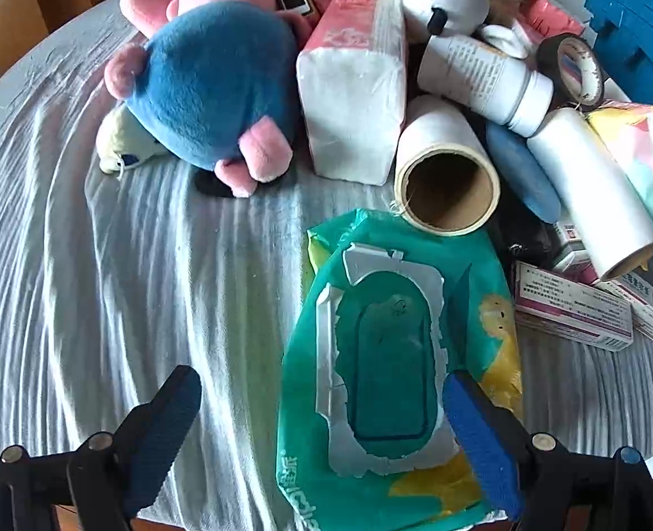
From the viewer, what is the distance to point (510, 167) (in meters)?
0.146

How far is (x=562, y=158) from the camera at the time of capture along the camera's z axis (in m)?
0.139

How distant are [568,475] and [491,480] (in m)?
0.021

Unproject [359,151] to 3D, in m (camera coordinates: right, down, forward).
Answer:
(0.015, -0.053, 0.154)

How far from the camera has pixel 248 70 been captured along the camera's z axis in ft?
0.413

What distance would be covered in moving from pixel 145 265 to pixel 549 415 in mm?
192

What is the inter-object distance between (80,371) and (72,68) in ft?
1.055

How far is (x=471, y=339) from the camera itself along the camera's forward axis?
0.119 m

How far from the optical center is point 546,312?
0.137m

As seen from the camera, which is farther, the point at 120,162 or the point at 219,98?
the point at 120,162

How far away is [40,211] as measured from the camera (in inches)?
5.90

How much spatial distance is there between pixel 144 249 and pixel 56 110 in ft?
0.648

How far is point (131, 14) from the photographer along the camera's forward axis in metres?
0.198

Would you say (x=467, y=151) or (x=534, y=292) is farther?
(x=534, y=292)

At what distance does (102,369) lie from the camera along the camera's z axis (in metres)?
0.116

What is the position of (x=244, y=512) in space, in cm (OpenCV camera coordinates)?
(-2.9, 8.7, 9.6)

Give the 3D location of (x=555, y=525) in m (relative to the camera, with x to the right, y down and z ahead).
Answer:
(0.046, 0.051, 0.042)

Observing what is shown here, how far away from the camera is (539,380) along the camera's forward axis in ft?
0.414

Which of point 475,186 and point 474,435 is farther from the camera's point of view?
point 475,186

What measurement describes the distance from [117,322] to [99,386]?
28 mm

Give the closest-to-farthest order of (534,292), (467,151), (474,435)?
(474,435) < (467,151) < (534,292)

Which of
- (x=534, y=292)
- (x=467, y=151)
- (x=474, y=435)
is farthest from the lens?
(x=534, y=292)

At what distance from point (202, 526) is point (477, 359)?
0.119m
